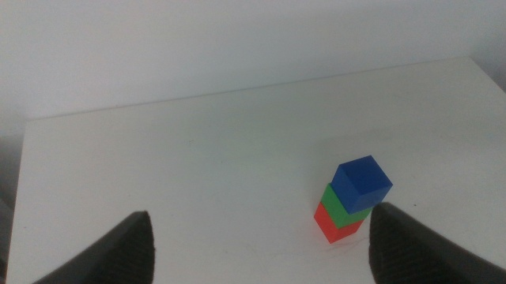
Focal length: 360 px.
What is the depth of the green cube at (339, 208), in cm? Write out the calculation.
Real span ≈ 5.9 cm
Opposite edges: (322, 199), (360, 220)
Apparent span = √((360 − 322)² + (220 − 199)²) = 43 px
Distance = focal length × real span / apparent span = 360 × 5.9 / 43 = 49.4 cm
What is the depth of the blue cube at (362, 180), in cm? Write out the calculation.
Real span ≈ 6.4 cm
Opposite edges: (338, 196), (381, 170)
Apparent span = √((381 − 338)² + (196 − 170)²) = 50 px
Distance = focal length × real span / apparent span = 360 × 6.4 / 50 = 46.1 cm
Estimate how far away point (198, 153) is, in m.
0.656
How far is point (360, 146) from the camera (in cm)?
68.9
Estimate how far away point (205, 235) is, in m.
0.552
